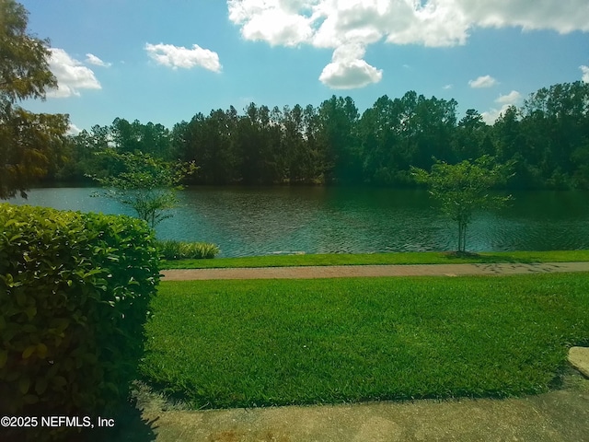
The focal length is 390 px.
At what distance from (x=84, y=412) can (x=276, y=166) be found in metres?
72.3

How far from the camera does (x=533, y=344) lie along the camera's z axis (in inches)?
168

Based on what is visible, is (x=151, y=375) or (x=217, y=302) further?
(x=217, y=302)

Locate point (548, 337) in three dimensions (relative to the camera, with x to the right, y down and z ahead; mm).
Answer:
(2863, 1315, 4453)

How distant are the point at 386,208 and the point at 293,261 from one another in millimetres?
26042

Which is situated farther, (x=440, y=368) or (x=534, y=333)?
(x=534, y=333)

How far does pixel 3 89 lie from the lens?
22031 mm

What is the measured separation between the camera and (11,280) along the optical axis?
82.0 inches

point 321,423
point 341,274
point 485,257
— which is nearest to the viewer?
point 321,423

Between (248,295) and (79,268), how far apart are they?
168 inches

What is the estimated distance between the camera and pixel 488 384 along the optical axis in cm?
341

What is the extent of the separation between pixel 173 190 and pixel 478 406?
15344mm

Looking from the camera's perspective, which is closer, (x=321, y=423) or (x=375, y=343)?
(x=321, y=423)

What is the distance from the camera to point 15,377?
7.10 feet

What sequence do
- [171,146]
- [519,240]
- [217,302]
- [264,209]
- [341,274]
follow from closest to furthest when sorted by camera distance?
[217,302] < [341,274] < [519,240] < [264,209] < [171,146]

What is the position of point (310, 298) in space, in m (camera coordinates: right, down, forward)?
(0.25, 1.20, 6.10)

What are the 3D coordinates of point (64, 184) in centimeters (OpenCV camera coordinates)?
(-4349, -689, 7469)

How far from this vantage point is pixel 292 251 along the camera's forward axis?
17.9 metres

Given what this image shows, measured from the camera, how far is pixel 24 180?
74.1ft

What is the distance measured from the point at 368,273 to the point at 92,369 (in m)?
8.81

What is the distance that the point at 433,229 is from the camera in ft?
81.3

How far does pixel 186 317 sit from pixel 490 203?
14762mm

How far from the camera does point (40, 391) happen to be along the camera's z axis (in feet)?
7.23
